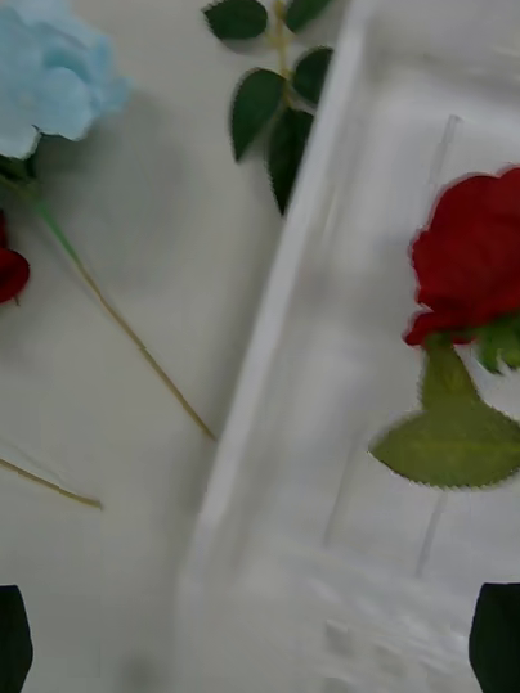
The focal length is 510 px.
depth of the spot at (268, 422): 29 centimetres
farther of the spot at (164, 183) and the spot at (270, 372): The spot at (164, 183)
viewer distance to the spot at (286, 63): 31 centimetres
